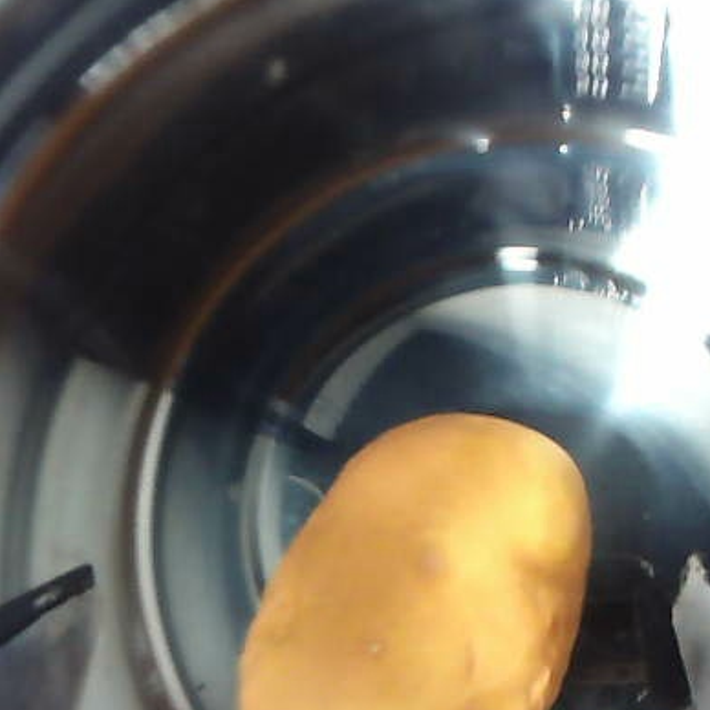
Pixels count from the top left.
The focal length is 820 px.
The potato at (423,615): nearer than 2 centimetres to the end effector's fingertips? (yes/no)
yes
